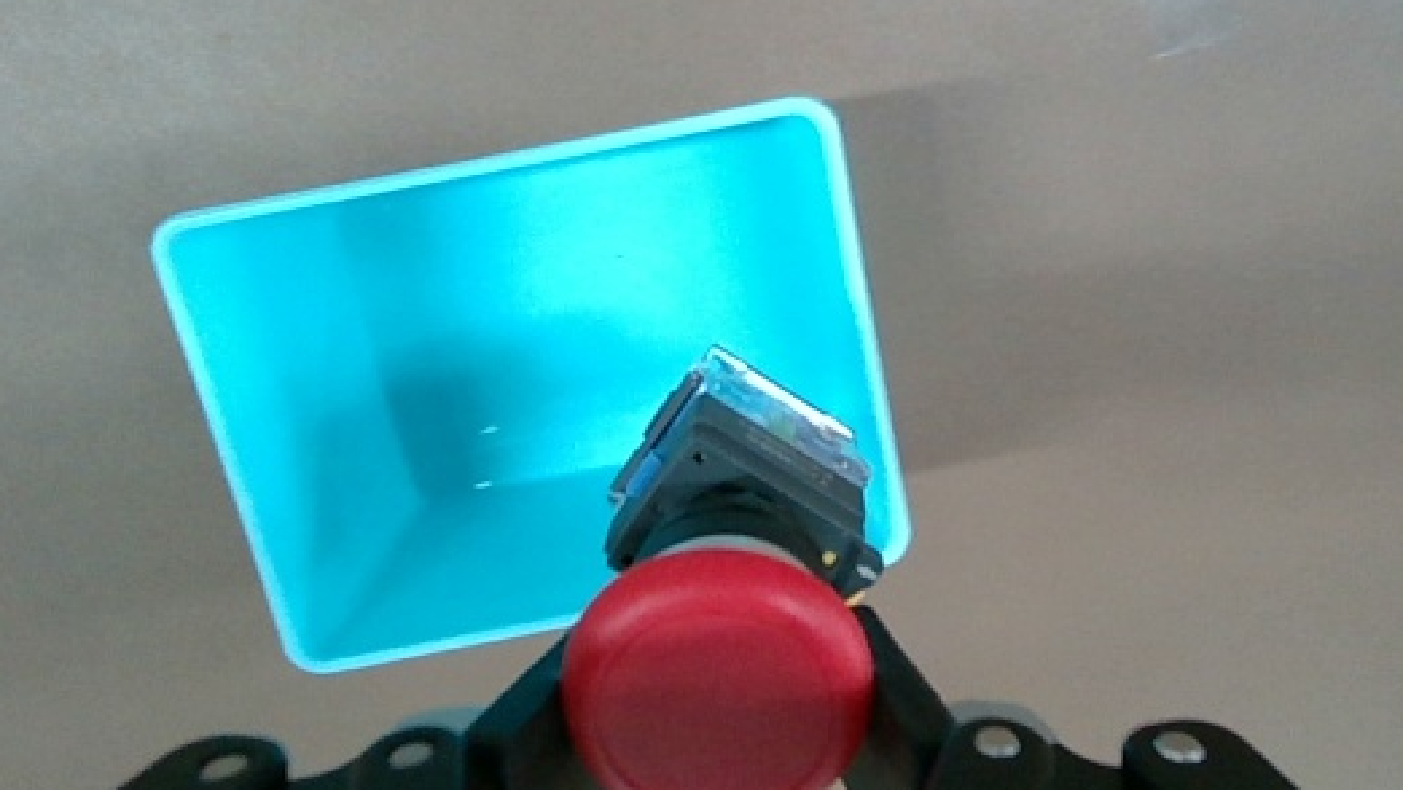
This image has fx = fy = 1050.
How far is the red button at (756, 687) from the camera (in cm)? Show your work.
Actual size ≈ 3.6 cm
Opposite edges: (563, 687), (872, 687)
Apparent size = 872 - 563 = 309 px
Depth = focal length * actual size / apparent size = 1050 * 3.6 / 309 = 12.2 cm
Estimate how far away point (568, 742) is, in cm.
13.0
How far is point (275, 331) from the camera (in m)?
0.241
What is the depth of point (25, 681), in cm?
30.2
